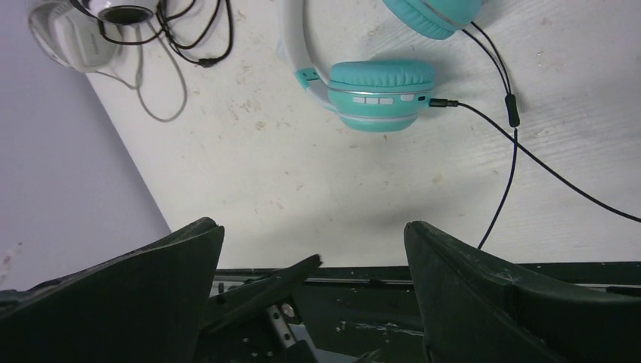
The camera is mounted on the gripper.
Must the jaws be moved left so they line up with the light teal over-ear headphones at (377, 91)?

no

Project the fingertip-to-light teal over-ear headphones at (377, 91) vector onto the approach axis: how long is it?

around 12.5 centimeters

